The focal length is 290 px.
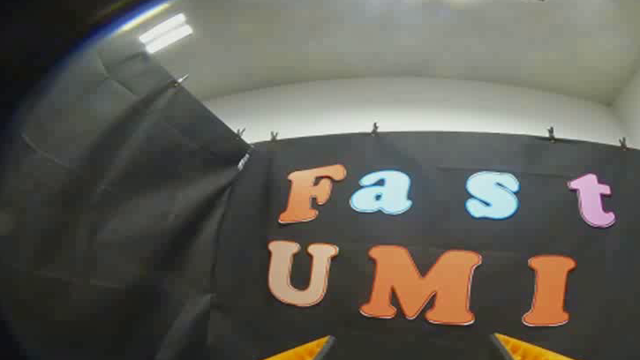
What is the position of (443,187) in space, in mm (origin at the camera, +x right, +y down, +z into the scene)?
(415, 21, 918)

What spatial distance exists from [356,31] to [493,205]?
2.190 metres

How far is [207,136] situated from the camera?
1.218m

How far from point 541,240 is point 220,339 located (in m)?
1.214

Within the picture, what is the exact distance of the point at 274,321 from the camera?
87.9cm

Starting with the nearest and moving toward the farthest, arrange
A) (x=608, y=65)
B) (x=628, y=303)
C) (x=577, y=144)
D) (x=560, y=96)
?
1. (x=628, y=303)
2. (x=577, y=144)
3. (x=608, y=65)
4. (x=560, y=96)

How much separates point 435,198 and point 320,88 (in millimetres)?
2294

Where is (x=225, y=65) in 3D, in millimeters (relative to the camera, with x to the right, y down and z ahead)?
(-1142, -1463, 2835)

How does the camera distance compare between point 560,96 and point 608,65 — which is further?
point 560,96

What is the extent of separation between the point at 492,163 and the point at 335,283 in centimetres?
72.9

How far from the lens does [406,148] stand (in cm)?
107.4

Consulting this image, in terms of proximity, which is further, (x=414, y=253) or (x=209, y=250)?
(x=209, y=250)

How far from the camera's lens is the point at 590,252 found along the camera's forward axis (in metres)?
0.582

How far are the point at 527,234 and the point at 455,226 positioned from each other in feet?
0.785

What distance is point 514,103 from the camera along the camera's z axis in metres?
2.133

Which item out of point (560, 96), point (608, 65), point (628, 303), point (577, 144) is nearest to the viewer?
point (628, 303)

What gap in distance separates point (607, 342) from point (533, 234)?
1.655 feet

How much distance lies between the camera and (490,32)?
1841 millimetres

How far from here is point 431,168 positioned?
980 mm

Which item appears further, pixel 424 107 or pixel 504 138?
pixel 424 107

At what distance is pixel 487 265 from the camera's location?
2.335ft

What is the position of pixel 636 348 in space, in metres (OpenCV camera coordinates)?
(0.940, 0.558, 0.306)

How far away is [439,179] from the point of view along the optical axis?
3.091 feet
